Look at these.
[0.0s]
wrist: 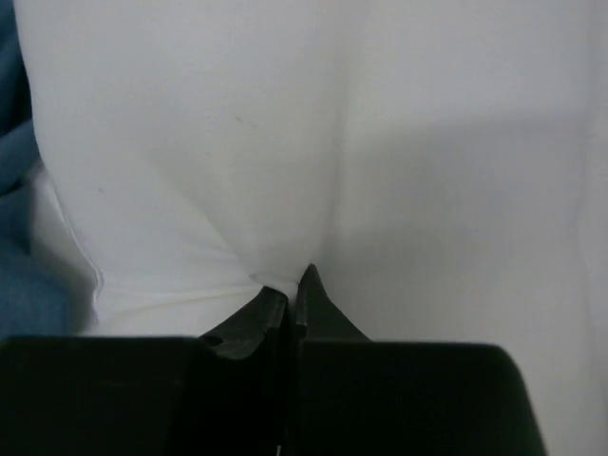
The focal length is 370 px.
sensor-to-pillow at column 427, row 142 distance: 22.3 cm
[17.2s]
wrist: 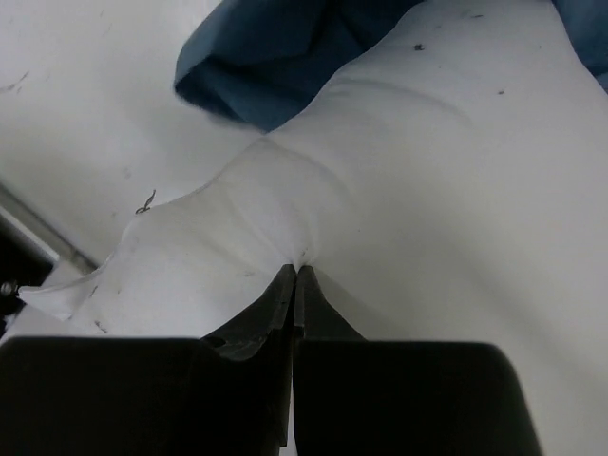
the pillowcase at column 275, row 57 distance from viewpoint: 26.1 cm
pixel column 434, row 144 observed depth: 17.1 cm
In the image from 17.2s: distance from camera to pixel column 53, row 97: 31.9 cm
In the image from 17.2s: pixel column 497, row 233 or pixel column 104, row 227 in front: pixel column 497, row 233
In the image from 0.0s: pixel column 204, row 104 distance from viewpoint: 19.7 cm
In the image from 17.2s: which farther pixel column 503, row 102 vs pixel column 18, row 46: pixel column 18, row 46
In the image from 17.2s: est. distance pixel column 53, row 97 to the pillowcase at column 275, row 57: 20.7 cm
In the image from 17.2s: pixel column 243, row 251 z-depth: 15.3 cm
